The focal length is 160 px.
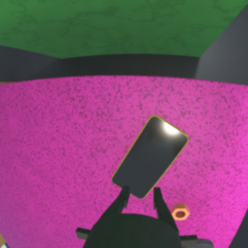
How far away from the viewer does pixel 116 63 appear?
1.162 metres

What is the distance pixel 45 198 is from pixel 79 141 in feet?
0.758

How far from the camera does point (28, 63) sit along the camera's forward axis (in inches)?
55.44

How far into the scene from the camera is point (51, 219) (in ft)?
1.331

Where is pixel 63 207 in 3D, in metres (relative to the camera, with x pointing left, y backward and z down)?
(0.170, -0.372, 0.219)

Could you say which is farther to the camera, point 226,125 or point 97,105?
point 97,105

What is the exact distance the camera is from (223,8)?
12.83 inches

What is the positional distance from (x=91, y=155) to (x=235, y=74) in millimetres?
1146

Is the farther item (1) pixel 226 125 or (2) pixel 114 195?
(2) pixel 114 195

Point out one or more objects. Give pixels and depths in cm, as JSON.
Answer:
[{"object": "nut", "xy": [181, 214], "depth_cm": 27.7}, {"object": "phone", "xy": [149, 156], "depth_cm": 26.9}]

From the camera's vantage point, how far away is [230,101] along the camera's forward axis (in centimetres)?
22.1

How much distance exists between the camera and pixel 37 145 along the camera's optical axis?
1.148ft

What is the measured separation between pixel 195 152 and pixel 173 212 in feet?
0.420

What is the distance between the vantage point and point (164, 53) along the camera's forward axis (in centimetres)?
102.6

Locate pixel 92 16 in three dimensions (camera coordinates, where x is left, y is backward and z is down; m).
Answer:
(0.132, -0.502, -0.396)

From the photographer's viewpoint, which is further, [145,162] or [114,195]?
[114,195]

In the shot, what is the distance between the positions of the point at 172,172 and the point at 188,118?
10.2 centimetres

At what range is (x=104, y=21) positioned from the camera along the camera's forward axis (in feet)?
1.802
